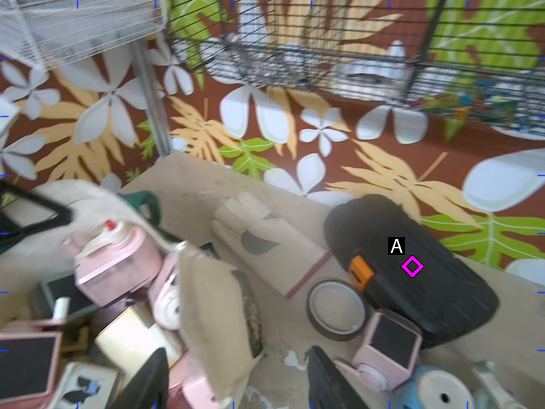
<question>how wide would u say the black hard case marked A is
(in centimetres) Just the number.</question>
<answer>15.0</answer>
